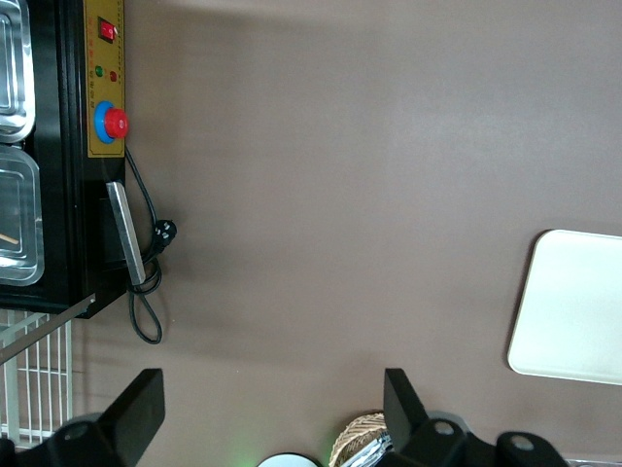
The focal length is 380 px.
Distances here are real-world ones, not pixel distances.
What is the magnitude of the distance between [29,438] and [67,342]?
0.242 meters

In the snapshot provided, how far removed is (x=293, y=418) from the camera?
26.91 inches

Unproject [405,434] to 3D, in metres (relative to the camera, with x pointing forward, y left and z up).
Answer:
(0.107, -0.026, -0.056)

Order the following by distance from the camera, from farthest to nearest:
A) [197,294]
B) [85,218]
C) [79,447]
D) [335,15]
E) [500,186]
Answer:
1. [197,294]
2. [500,186]
3. [335,15]
4. [85,218]
5. [79,447]

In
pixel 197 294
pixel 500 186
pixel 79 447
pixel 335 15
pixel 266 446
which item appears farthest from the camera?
pixel 266 446

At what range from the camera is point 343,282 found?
624 mm

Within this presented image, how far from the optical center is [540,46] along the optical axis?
0.538 m

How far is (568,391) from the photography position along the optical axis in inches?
25.78

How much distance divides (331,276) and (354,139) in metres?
0.221

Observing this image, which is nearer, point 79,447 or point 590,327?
point 79,447

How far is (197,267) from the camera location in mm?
627

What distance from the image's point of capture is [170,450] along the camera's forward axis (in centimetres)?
70.3

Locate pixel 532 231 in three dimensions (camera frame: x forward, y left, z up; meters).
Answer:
(0.595, -0.346, 0.012)

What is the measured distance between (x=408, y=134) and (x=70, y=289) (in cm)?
50.9

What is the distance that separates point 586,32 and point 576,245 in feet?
1.020

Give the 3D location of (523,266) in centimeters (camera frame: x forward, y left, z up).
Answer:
(60.8, -34.0, -4.5)

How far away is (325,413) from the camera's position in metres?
0.679

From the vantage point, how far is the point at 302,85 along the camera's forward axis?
1.835 feet

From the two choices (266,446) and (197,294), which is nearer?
(197,294)

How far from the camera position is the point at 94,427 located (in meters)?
0.096

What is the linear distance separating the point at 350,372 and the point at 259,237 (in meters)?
0.284

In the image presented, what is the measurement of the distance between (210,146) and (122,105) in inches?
5.43
